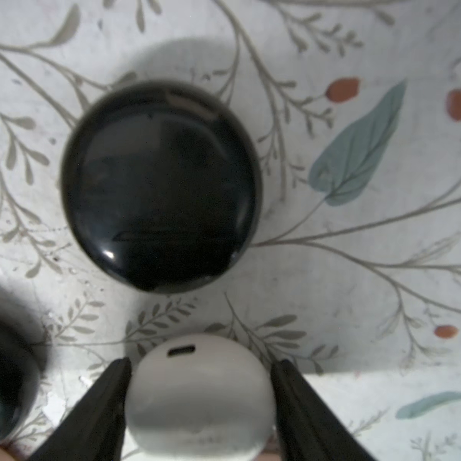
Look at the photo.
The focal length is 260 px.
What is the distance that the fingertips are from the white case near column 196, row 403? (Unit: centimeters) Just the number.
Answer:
1.8
